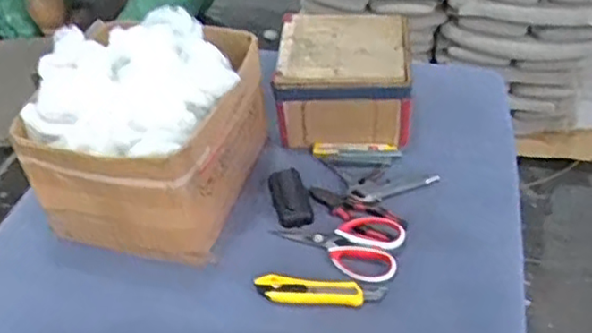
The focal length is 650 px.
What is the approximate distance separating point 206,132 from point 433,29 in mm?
1283

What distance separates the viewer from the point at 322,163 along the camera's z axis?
1.039 m

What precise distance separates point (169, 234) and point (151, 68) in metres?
0.227

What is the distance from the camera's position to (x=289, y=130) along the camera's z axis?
1.082 meters

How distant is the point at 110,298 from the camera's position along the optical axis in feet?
2.882

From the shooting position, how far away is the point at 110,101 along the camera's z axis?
0.873 m

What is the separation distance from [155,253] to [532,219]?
1315 millimetres

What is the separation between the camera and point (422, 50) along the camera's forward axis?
1999 mm

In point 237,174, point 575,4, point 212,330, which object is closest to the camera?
point 212,330

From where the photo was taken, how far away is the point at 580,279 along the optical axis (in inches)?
67.41

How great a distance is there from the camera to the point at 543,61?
1.825 m

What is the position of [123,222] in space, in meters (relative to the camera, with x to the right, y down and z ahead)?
(-0.229, 0.074, 0.874)

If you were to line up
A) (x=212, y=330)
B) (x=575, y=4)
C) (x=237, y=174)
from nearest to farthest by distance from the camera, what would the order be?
(x=212, y=330)
(x=237, y=174)
(x=575, y=4)

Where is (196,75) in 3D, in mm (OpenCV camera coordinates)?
(-132, -120, 871)

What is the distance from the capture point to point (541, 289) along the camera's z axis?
170.0cm

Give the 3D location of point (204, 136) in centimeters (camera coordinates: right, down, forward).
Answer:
(-11.7, -3.8, 83.8)

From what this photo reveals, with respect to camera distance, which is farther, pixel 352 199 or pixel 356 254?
pixel 352 199

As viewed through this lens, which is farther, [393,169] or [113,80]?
[393,169]

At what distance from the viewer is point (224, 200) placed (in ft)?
3.037

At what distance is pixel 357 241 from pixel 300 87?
0.804ft

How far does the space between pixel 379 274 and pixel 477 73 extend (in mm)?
512

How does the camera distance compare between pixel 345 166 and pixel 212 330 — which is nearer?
pixel 212 330

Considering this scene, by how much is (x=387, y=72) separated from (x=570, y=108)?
4.000ft
